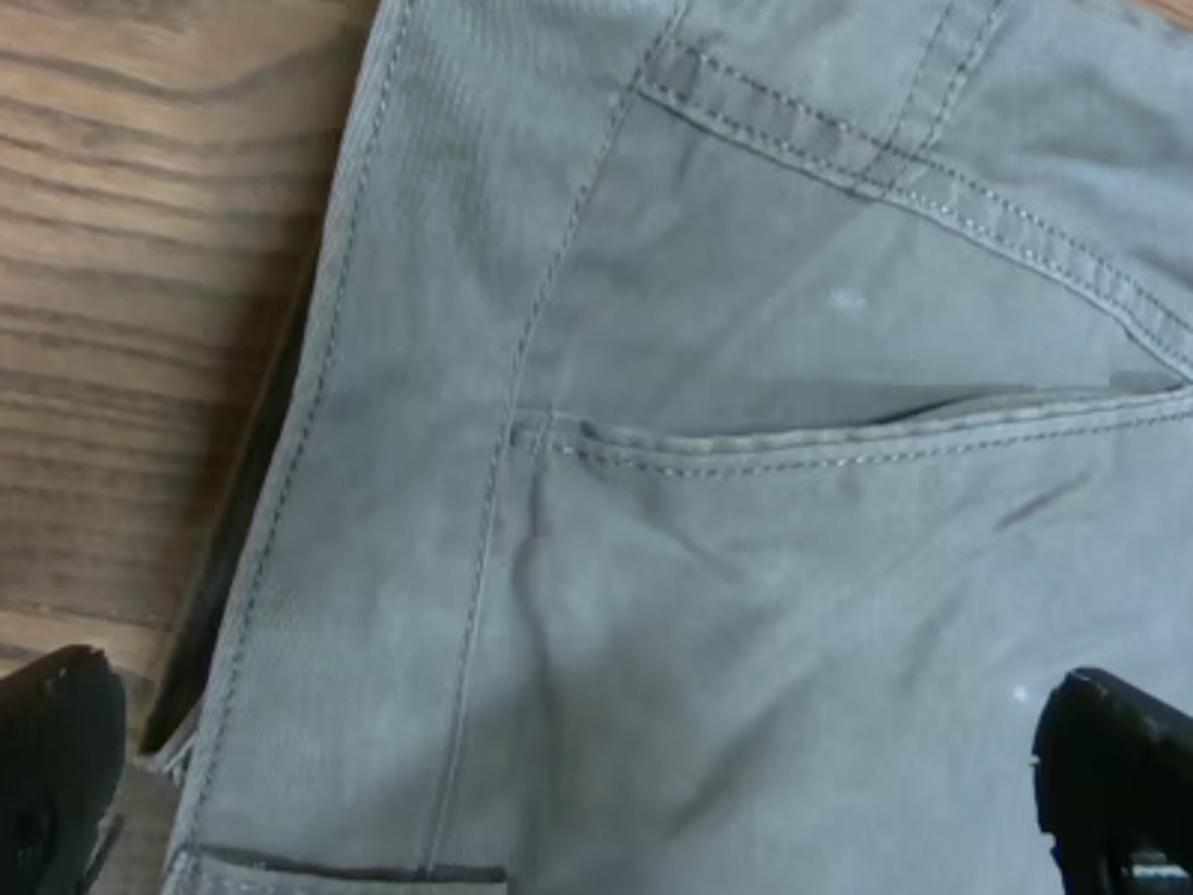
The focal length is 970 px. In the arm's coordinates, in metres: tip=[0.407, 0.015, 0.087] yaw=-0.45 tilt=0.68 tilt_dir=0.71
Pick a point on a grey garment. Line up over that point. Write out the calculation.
Grey garment: pixel (920, 356)
Where the gripper would land: (431, 613)
Gap right in the image ~ 0.112 m
Gap up in the image ~ 0.056 m
Image right, in the arm's axes = (cos(yaw), sin(yaw)) = (cos(-0.45), sin(-0.45)) = (0.900, -0.435)
Image up, in the arm's axes = (-sin(yaw), cos(yaw)) = (0.435, 0.900)
Move = gap right * image right + gap up * image up = 0.112 * (0.900, -0.435) + 0.056 * (0.435, 0.900) = (0.125, 0.002) m
Target = tip + move = (0.407, 0.015) + (0.125, 0.002) = (0.532, 0.017) m
Distance to move = sqrt(0.125**2 + 0.002**2) = 0.125 m
Lined up before the move (within 0.02 m)? 0.125 >= 0.02, so no
